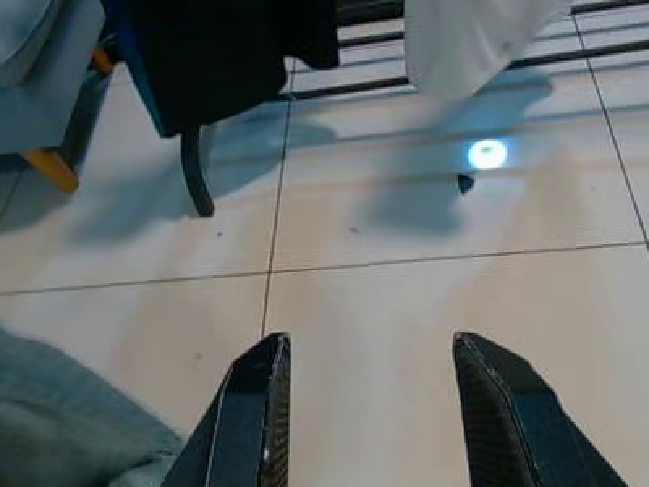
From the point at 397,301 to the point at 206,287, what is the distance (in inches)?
11.93

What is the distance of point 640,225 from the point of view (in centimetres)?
94.6

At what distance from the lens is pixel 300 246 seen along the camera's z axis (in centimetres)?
103.9

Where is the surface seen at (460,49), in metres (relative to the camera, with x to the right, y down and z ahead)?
(0.170, -0.244, 0.828)

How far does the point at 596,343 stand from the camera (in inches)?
33.60

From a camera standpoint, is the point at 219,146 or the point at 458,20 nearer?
the point at 458,20

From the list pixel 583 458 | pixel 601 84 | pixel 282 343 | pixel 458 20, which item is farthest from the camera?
pixel 601 84

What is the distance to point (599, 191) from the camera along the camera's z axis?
994mm

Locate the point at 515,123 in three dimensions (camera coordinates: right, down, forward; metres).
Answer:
(0.323, -0.204, 1.117)

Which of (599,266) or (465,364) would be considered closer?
(465,364)

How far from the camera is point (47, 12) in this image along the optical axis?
3.408 feet

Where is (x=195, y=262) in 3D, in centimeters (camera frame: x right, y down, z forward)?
(-21.1, 3.0, 106.2)

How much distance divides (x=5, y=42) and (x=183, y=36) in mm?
281

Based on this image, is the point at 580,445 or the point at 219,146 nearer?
the point at 580,445

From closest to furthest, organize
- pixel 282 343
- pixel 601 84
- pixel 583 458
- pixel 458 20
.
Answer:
pixel 583 458, pixel 282 343, pixel 458 20, pixel 601 84

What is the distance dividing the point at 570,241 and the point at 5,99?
874 millimetres

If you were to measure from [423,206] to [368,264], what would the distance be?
13.7cm

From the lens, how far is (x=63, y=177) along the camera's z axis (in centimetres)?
120.4

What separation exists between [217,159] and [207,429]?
115.6 cm

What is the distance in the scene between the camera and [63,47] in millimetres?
1106

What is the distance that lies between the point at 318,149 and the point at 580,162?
43.8 cm

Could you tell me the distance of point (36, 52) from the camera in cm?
100.8

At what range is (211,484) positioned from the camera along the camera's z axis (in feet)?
0.242
